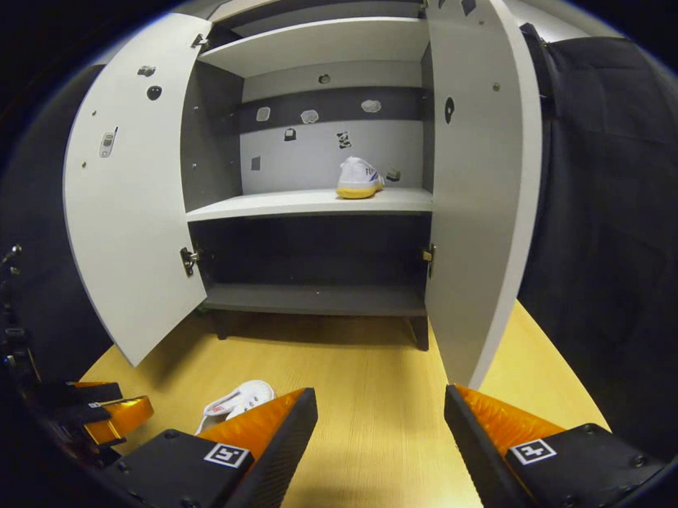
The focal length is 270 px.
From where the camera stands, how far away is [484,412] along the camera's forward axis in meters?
0.085

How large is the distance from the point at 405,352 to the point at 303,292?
0.246 m

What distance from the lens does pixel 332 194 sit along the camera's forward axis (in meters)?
0.502

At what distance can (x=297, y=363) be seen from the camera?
467 mm

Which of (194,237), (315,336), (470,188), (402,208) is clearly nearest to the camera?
(470,188)

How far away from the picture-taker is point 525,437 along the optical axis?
56 mm

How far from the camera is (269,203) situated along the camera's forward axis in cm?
45.1

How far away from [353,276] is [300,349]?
8.36 inches

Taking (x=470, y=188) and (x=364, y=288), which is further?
(x=364, y=288)

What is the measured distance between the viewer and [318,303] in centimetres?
46.5

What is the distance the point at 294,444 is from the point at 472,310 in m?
0.194

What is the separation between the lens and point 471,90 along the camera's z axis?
0.574 ft

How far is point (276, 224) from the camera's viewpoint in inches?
29.12

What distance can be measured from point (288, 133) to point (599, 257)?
0.994 meters

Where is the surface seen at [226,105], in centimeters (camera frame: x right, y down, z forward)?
(-31.0, -44.4, 53.3)

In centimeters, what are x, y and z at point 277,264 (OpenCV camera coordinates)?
(-16.1, 2.8, 66.8)

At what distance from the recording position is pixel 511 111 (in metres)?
0.119

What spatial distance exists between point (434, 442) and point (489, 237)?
33.3 cm

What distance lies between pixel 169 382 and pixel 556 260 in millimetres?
1190

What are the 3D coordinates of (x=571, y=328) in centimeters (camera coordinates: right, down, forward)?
(77.4, 27.3, 58.6)

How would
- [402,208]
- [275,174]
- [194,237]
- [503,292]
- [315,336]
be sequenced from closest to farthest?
[503,292]
[402,208]
[194,237]
[315,336]
[275,174]

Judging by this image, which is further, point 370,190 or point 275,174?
point 275,174

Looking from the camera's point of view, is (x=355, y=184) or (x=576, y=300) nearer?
(x=355, y=184)
